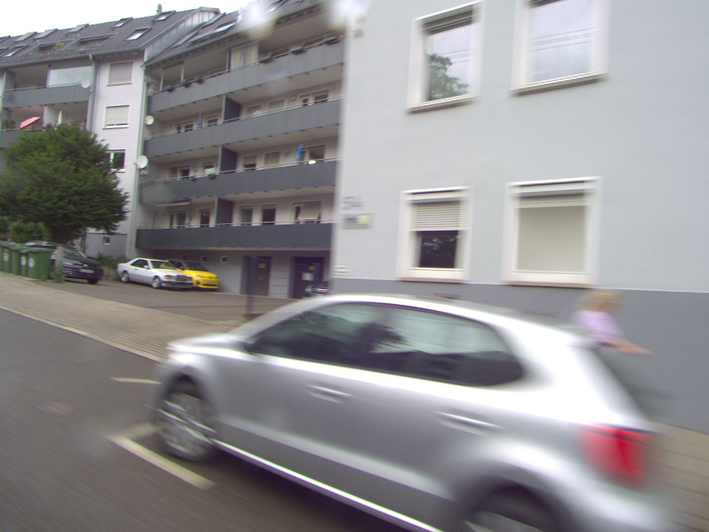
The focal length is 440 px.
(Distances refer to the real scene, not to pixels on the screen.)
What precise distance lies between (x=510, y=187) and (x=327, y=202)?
619 inches

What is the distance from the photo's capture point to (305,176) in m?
20.9

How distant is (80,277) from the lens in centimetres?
1735

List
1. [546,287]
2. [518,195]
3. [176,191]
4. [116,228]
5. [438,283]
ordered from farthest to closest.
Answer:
1. [176,191]
2. [116,228]
3. [438,283]
4. [518,195]
5. [546,287]

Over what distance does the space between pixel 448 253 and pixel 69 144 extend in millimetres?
20630

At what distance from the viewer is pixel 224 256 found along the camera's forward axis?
84.1 ft

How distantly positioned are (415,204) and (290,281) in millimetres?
15737

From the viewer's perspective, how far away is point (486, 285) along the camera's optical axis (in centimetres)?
677

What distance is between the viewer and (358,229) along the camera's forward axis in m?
8.14

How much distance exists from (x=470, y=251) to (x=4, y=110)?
37587 millimetres

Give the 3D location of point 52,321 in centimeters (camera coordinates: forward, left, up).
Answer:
(872, 592, -105)

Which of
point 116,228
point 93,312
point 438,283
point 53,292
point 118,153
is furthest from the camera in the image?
point 118,153

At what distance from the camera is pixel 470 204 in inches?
275

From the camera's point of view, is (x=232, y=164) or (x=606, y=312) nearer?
(x=606, y=312)

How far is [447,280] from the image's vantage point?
23.5 feet

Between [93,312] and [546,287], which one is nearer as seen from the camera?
[546,287]

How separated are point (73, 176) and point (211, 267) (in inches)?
316

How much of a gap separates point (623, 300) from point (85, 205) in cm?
2407

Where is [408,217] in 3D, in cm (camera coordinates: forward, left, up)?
(765, -95, 80)

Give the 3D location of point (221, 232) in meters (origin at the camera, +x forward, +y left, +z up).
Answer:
(23.71, 7.13, 1.75)

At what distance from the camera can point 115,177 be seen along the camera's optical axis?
976 inches

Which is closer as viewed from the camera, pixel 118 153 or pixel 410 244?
pixel 410 244

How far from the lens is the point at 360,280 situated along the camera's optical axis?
802 cm
